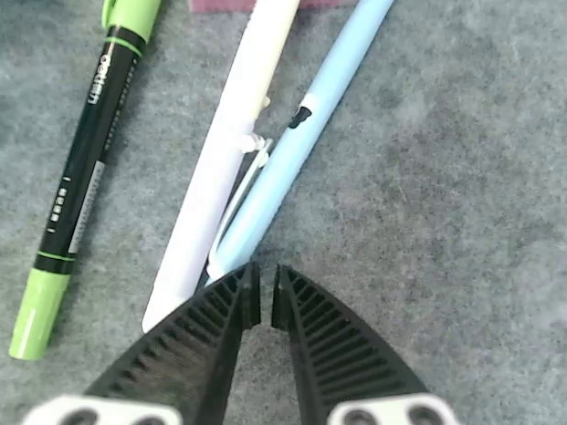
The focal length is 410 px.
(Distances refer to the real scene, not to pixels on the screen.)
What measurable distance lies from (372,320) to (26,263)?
0.362 feet

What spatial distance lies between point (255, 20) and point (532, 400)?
158 millimetres

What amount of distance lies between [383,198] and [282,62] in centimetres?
5.8

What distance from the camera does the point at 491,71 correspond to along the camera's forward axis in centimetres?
15.0

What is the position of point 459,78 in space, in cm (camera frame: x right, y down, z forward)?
(6.3, -4.8, 14.8)

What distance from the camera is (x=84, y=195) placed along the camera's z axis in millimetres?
120

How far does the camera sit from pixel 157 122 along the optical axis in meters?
0.133

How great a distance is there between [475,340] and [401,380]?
3.03 inches

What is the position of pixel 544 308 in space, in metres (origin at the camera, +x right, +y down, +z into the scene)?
(0.093, 0.034, 0.149)

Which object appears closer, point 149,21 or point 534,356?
point 149,21

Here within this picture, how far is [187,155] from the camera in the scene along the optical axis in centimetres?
13.4

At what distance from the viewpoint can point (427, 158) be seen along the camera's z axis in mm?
145

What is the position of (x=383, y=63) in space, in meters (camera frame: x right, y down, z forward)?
(0.035, -0.052, 0.144)

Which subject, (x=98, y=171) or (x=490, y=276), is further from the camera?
(x=490, y=276)

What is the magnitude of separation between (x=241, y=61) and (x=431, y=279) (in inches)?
3.72

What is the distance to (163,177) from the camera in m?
0.133

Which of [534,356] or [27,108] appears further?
[534,356]

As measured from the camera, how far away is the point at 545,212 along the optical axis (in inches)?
5.93

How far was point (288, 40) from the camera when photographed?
0.464 ft

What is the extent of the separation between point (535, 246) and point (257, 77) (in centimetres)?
11.4

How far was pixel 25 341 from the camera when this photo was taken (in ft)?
0.377
